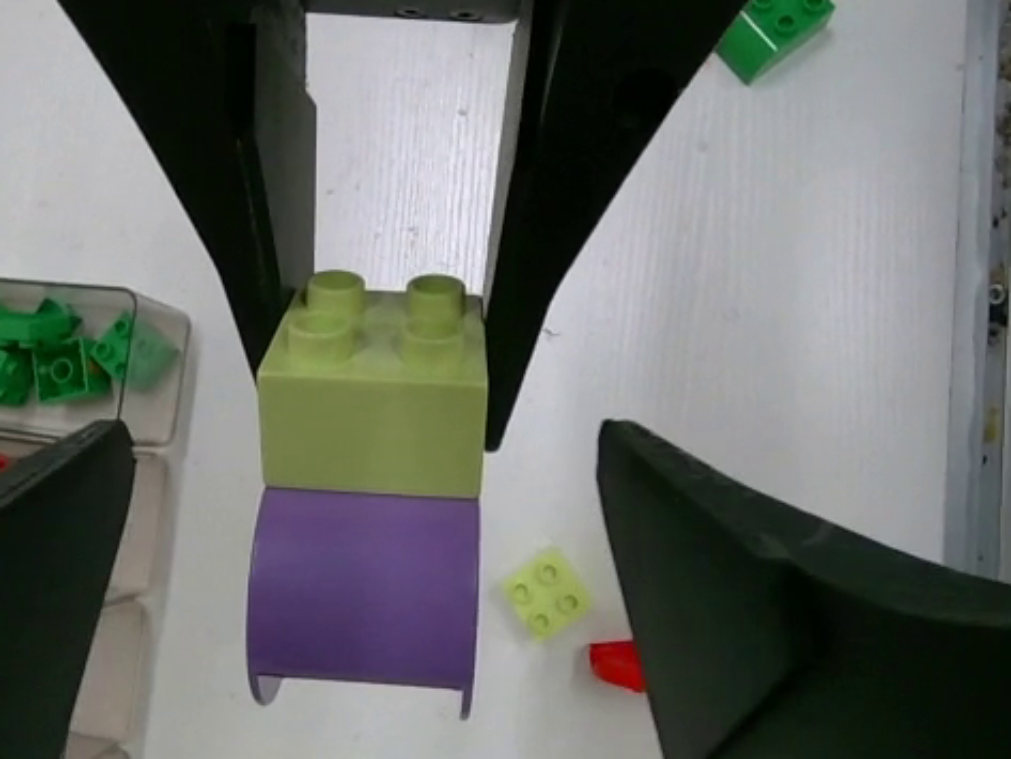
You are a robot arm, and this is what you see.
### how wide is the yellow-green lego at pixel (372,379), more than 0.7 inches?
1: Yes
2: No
1

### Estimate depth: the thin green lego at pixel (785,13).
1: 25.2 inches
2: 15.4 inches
2

